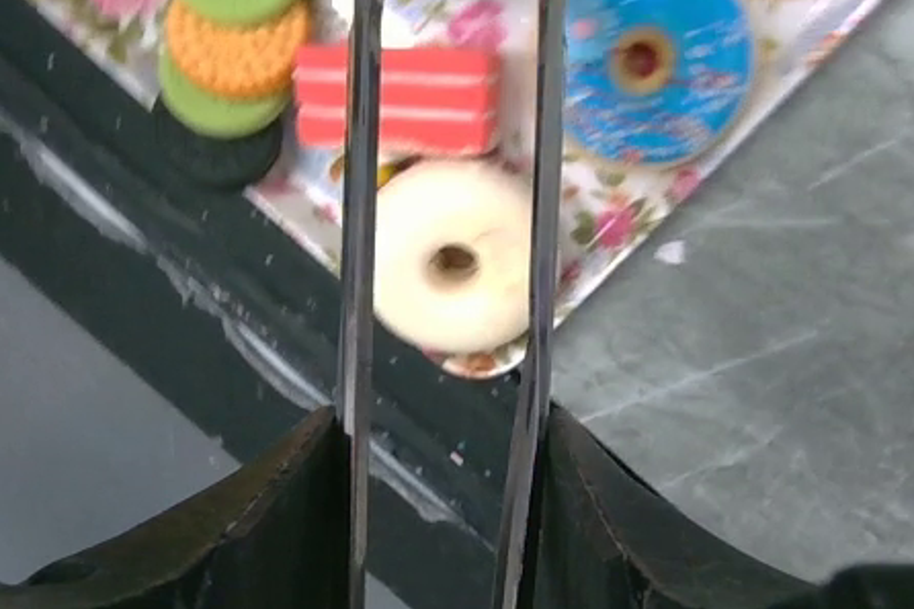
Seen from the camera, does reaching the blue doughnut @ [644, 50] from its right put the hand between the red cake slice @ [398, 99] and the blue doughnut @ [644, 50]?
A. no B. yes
A.

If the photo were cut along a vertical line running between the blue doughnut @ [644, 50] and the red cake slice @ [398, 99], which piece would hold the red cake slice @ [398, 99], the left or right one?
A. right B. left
B.

